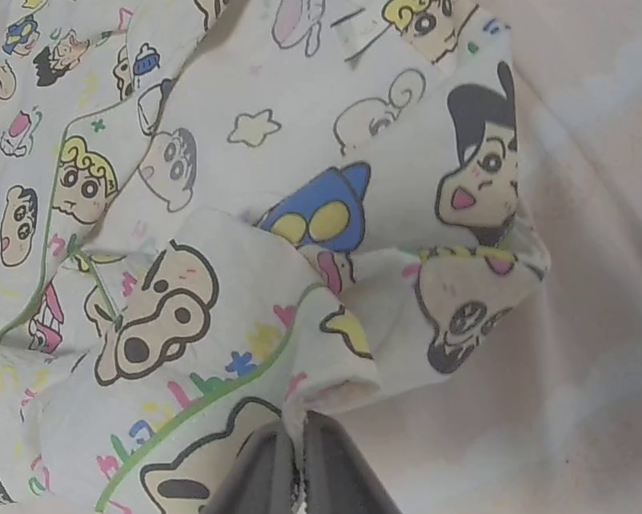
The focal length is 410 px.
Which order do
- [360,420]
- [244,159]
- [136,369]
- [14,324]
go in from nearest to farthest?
[136,369] → [360,420] → [244,159] → [14,324]

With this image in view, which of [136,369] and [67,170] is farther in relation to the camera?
[67,170]

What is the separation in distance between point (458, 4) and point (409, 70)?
0.100 feet

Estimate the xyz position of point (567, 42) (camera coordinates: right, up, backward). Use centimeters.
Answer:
(9.6, 7.8, -13.3)

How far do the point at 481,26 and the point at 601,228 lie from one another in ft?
0.25

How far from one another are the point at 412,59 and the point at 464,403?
0.402 ft

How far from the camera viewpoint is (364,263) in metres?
0.12

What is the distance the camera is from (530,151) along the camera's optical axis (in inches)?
5.13

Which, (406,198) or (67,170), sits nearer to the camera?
(406,198)

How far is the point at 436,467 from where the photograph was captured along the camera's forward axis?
12.8 centimetres

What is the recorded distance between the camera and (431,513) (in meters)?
0.13

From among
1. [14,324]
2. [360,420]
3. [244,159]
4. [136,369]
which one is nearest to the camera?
[136,369]

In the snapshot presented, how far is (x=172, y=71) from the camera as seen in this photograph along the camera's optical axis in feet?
0.61

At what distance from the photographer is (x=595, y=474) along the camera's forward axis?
0.11 metres

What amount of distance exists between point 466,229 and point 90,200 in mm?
176

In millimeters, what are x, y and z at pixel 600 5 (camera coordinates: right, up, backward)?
(114, 95, -129)

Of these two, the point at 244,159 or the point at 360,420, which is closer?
the point at 360,420

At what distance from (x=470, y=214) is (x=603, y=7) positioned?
0.11 meters

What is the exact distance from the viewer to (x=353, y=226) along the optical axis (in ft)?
0.41

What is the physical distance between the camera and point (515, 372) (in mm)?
124

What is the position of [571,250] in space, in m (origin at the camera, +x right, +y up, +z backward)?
(0.080, 0.000, -0.122)

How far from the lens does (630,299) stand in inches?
4.49

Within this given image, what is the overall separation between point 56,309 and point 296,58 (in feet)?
0.57
